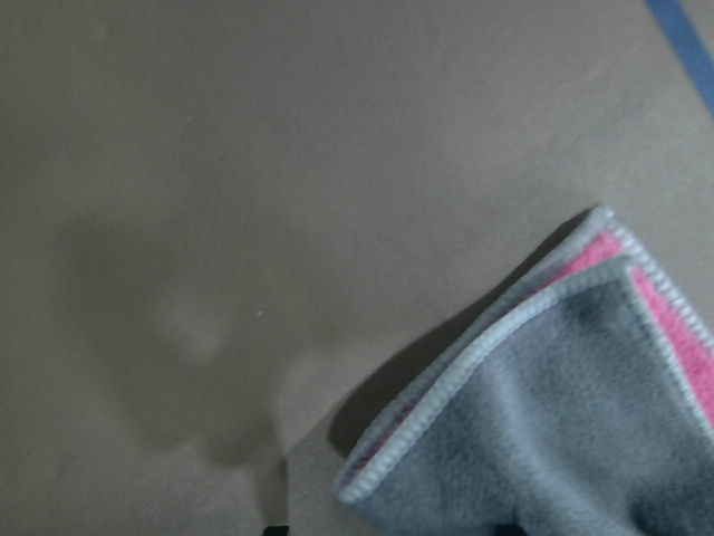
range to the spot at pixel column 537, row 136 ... 6.3 in.
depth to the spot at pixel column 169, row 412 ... 6.1 in.
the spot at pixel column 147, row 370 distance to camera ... 6.0 in.
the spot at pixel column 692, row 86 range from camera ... 6.5 in.
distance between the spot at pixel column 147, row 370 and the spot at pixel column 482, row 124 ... 4.8 in.
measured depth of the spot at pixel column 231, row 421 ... 6.2 in.
